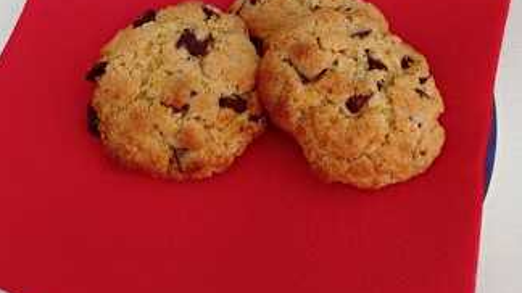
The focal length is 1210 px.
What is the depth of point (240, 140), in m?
0.42
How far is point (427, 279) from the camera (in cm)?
39.2
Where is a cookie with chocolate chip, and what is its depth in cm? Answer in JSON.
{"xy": [353, 99], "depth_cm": 40.9}
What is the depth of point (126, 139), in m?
0.42
